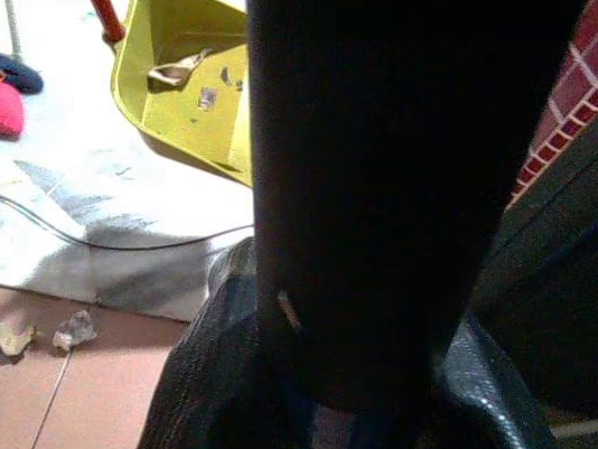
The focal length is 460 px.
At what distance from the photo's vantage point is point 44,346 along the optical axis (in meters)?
0.777

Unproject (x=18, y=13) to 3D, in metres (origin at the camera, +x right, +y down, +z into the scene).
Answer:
(-0.661, -0.496, 1.050)

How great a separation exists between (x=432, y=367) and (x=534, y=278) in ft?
2.406

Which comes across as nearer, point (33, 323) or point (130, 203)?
point (33, 323)

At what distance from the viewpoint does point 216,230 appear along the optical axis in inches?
39.20

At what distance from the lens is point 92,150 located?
103.9 cm

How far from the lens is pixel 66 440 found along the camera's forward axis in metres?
0.713

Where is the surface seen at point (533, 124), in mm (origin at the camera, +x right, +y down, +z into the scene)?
(29, -13, 59)

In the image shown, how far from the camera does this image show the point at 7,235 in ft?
2.820

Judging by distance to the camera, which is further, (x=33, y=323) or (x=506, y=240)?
(x=33, y=323)

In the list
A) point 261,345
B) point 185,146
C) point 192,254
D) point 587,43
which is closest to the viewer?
point 261,345

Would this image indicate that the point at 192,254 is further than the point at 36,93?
No

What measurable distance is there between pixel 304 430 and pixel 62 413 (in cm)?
82.5

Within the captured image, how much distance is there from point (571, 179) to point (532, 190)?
43 millimetres

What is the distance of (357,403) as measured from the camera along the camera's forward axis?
61 millimetres

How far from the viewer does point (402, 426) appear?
0.213 ft

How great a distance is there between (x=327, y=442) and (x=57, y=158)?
1.095 metres

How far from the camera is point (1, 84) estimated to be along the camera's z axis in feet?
3.322

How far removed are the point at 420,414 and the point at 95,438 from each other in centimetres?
81.9

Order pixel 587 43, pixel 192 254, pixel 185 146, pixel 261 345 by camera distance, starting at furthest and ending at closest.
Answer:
pixel 192 254 > pixel 185 146 > pixel 587 43 > pixel 261 345

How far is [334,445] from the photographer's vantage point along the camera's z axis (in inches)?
2.66

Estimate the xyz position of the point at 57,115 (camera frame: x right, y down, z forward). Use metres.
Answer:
(-0.585, -0.263, 1.079)

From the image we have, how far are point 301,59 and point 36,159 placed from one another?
3.613 ft
